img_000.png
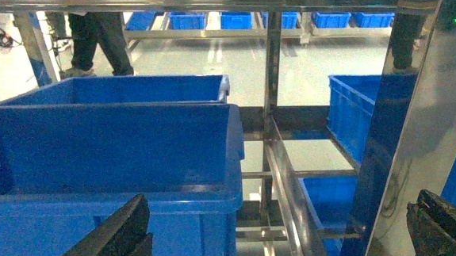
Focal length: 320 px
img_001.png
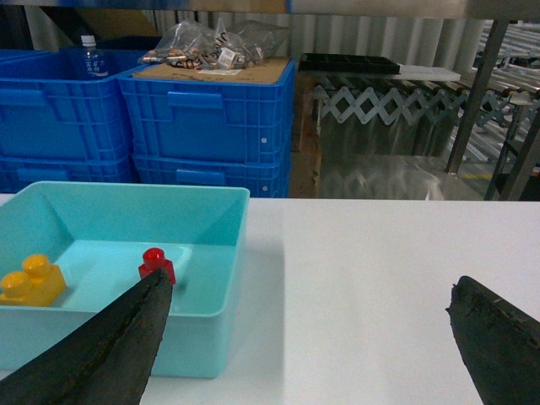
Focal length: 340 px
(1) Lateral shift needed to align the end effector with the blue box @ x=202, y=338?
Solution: 3.0 in left
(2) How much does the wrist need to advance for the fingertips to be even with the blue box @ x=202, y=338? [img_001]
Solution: 5.0 in
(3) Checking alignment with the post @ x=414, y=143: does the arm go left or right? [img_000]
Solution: Right
